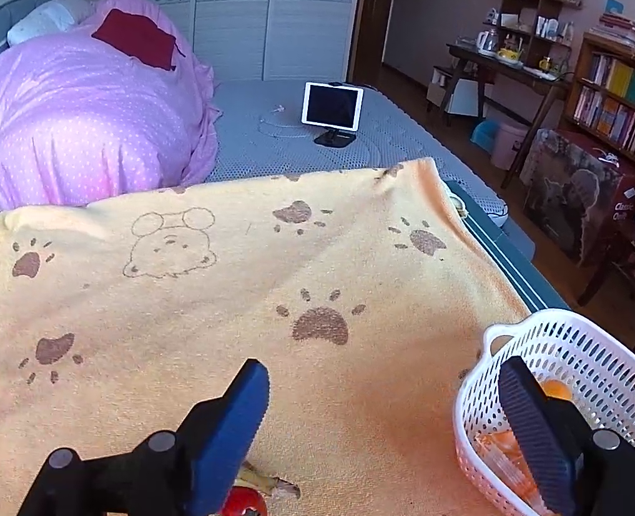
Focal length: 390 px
- quick check: pixel (238, 152) or pixel (72, 214) closer to cam?
- The closer one is pixel (72, 214).
- quick check: pixel (160, 266) or pixel (204, 12) closer to cam?
- The closer one is pixel (160, 266).
- quick check: pixel (250, 238) or pixel (317, 395) closer to cam?
- The closer one is pixel (317, 395).
- i need the depth for pixel (319, 219)
I need it in inches.
- Approximately 17.1 in.
